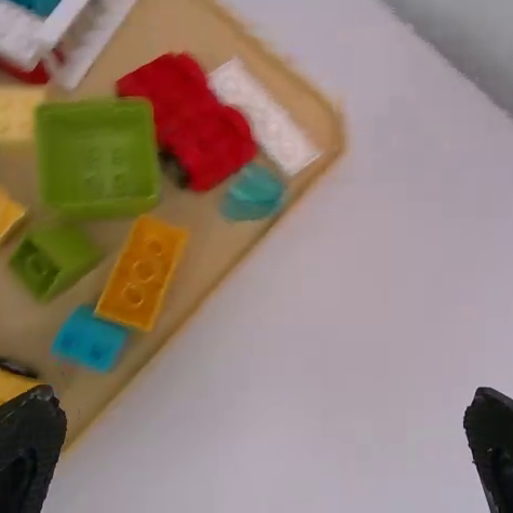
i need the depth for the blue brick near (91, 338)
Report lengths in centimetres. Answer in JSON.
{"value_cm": 22.8}

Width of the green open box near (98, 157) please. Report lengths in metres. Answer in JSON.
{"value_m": 0.065}

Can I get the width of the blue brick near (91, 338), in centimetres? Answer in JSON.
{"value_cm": 3.5}

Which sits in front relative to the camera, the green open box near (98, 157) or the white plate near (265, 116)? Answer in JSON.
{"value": "green open box"}

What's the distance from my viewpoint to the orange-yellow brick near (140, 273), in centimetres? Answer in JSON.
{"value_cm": 24.8}

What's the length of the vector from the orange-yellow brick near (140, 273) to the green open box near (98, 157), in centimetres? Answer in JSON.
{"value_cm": 7.5}

